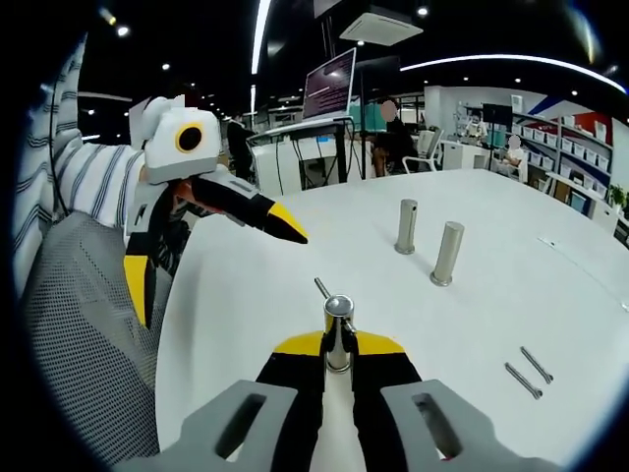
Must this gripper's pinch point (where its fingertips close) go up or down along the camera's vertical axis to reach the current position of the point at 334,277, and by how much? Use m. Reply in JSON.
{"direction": "up", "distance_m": 0.022}

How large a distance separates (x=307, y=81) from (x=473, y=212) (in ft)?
2.612

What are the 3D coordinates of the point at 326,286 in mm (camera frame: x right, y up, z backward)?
(-1, -47, -208)

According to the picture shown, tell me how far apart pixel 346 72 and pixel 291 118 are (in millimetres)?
5346

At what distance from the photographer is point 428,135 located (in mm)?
2474

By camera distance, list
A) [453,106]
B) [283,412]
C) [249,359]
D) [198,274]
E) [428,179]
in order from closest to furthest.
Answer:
[283,412] → [249,359] → [198,274] → [428,179] → [453,106]

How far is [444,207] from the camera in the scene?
36.2 centimetres

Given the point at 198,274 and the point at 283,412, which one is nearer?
the point at 283,412

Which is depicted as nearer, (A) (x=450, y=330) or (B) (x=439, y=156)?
(A) (x=450, y=330)

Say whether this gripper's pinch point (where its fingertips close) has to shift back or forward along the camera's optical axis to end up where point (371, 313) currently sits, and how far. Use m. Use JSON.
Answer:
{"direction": "forward", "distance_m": 0.048}

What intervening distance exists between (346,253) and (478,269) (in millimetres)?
167

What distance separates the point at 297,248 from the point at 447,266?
0.186m

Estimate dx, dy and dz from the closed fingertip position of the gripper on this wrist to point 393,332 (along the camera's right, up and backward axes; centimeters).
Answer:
(5.0, -1.3, -2.6)

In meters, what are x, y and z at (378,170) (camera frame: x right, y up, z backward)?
(0.553, 0.751, -2.107)

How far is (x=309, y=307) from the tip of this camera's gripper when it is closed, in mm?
63

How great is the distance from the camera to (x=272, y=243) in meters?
0.293

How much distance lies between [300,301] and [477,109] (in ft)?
19.707

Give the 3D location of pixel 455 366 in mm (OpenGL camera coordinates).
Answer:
(95, -94, -113)

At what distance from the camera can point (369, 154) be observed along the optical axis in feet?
6.734

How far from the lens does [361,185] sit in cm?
51.4

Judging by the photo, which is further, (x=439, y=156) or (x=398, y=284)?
(x=439, y=156)

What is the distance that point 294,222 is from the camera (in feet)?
0.644

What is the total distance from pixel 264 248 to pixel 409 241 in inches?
7.58

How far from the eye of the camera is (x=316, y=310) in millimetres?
182

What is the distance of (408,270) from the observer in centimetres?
21.7

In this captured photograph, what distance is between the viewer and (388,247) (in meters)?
0.262

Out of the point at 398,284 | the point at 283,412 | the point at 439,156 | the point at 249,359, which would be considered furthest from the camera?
the point at 439,156
